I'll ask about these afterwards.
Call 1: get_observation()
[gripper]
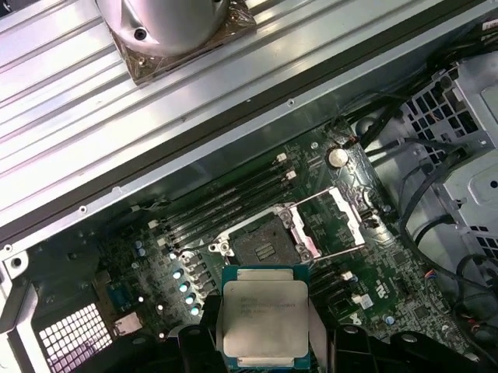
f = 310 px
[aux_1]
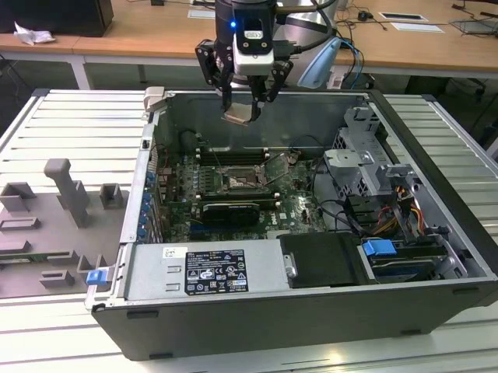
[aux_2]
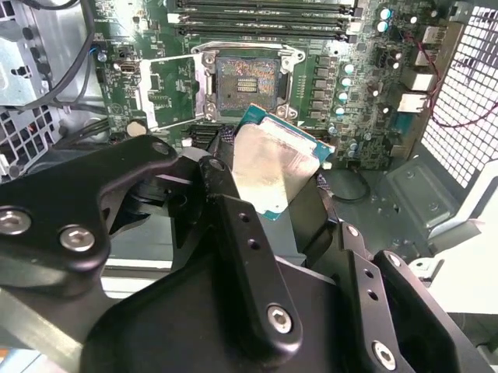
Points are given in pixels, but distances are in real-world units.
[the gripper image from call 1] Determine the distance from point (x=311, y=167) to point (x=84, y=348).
A straight line from point (x=311, y=167) to point (x=84, y=348) would be 264 millimeters long.
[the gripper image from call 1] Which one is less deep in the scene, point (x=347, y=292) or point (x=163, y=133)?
Point (x=347, y=292) and point (x=163, y=133) differ in depth, and the closer of them is point (x=347, y=292).
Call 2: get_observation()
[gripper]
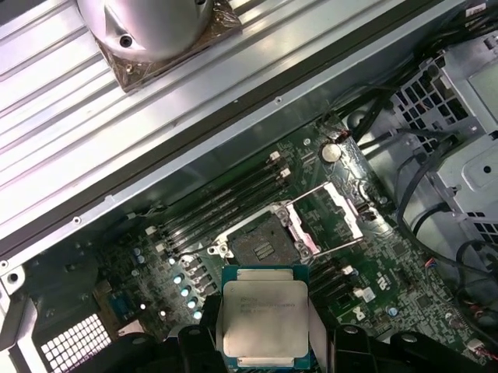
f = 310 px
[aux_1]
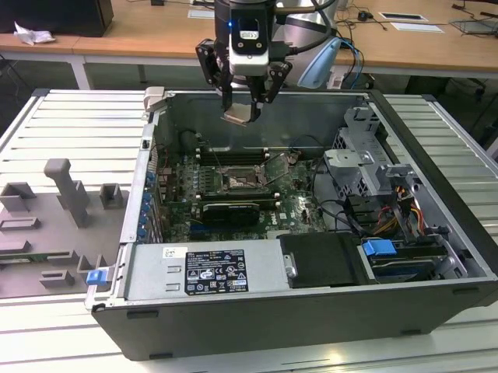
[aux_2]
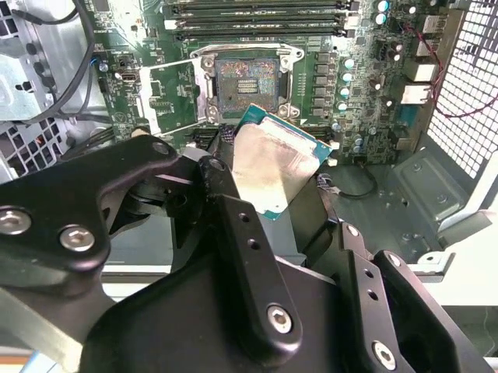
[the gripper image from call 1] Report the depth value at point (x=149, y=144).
Point (x=149, y=144) appears at a camera distance of 361 millimeters.
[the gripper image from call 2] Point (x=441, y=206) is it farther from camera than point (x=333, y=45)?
Yes.
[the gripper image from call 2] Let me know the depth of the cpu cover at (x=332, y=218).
Along the camera's viewing axis, the cpu cover at (x=332, y=218) is 324 millimeters out.
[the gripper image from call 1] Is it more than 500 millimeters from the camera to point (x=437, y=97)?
No.
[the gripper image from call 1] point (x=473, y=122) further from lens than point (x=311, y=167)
No.
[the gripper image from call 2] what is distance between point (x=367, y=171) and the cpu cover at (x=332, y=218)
The direct distance between point (x=367, y=171) and the cpu cover at (x=332, y=218) works out to 63 millimeters.
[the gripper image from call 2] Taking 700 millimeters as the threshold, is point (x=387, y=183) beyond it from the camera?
No.
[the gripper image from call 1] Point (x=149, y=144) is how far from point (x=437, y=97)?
From point (x=437, y=97) to point (x=149, y=144) it is 301 millimeters.
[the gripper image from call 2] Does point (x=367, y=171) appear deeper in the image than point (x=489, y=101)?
Yes.
